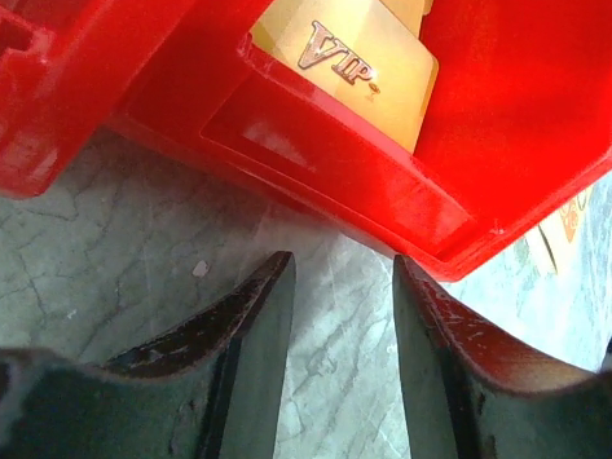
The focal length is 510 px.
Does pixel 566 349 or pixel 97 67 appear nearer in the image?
pixel 97 67

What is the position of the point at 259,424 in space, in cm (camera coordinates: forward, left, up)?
(10.2, 0.9, -3.8)

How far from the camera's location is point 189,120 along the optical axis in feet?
0.308

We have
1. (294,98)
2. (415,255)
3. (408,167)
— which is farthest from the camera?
(415,255)

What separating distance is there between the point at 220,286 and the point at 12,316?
4.9cm

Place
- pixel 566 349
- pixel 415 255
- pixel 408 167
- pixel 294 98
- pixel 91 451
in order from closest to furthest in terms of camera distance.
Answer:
pixel 91 451
pixel 294 98
pixel 408 167
pixel 415 255
pixel 566 349

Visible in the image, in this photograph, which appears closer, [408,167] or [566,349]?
[408,167]

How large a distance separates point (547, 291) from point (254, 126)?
0.250m

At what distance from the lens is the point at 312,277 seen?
16.4 cm

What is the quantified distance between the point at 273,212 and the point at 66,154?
80 mm

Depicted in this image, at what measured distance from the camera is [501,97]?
0.160 metres

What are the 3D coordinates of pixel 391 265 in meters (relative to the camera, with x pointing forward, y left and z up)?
(0.190, -0.032, -0.014)

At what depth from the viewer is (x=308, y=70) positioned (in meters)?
0.142

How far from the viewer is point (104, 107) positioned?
75 mm

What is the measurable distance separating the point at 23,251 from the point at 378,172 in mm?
78

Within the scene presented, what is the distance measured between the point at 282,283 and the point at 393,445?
100 millimetres

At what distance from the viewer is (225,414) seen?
0.250 feet

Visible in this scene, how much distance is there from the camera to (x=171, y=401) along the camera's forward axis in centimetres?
5.4

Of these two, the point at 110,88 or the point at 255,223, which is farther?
the point at 255,223

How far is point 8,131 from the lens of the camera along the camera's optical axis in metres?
0.072

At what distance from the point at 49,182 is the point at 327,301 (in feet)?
0.342

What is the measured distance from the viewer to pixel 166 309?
0.131 metres

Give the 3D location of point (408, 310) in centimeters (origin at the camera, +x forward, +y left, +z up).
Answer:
(11.4, -2.3, -1.8)
